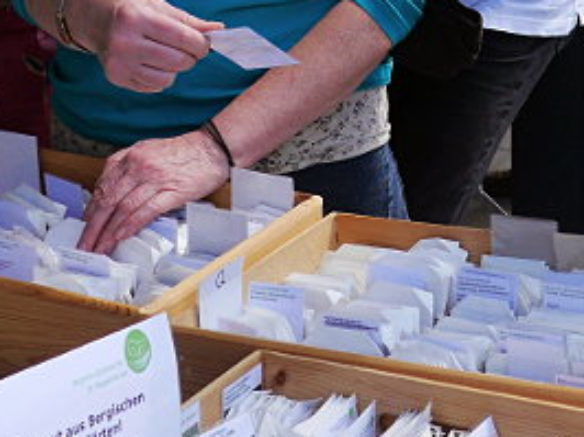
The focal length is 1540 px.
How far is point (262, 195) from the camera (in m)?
1.796
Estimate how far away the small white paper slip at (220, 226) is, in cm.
170.6
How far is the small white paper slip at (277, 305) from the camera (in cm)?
156.6
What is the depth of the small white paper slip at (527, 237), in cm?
169.0
